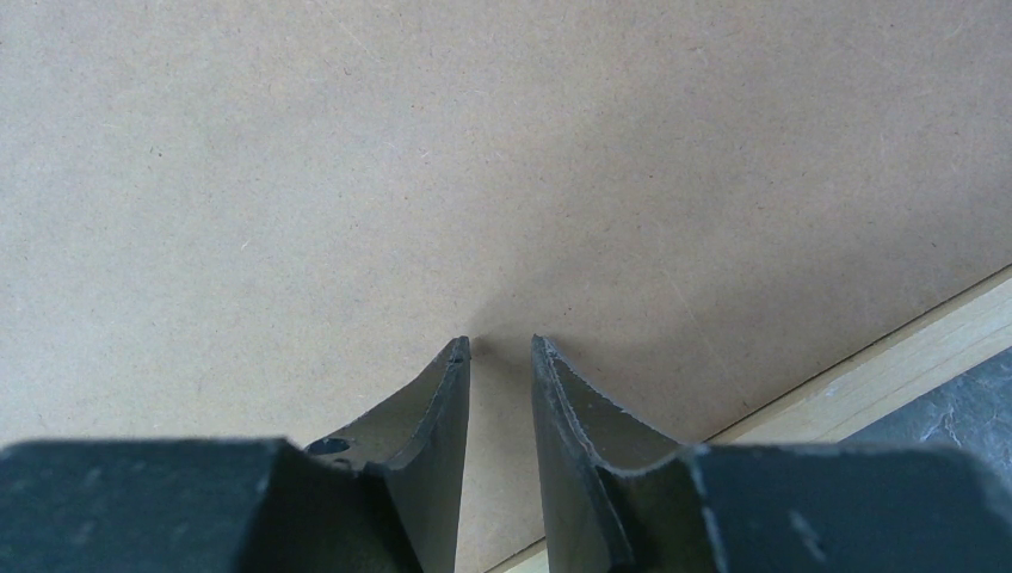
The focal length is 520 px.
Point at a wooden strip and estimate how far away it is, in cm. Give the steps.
Pixel: (961, 333)
Edges: (860, 352), (892, 409)
Size in pixels = √((892 - 860)² + (409 - 352)²) = 65 px
Real size ≈ 1.7 cm
Distance = focal length × real size / size in pixels = 520 × 1.7 / 65 = 13.6 cm
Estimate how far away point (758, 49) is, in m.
0.134
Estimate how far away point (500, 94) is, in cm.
14.6
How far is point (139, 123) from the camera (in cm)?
16.3
